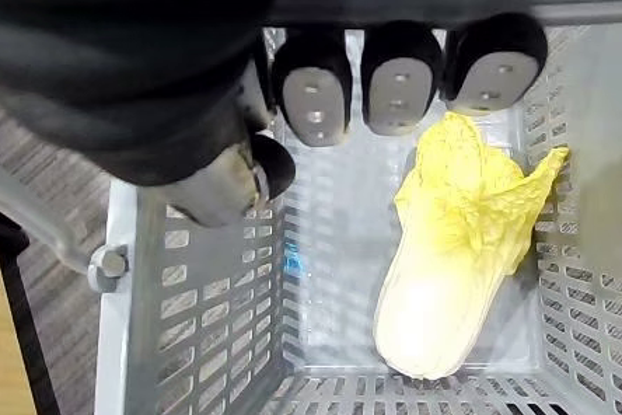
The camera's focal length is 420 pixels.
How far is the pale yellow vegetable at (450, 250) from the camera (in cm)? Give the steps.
Actual span ≈ 16.9 cm
Edges: (400, 370), (493, 148)
Apparent span = √((493 - 400)² + (370 - 148)²) = 241 px
Distance = focal length × actual span / apparent span = 420 × 16.9 / 241 = 29.5 cm
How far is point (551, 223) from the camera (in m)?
0.295
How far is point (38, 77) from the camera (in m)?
0.052
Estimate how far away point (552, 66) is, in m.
0.281
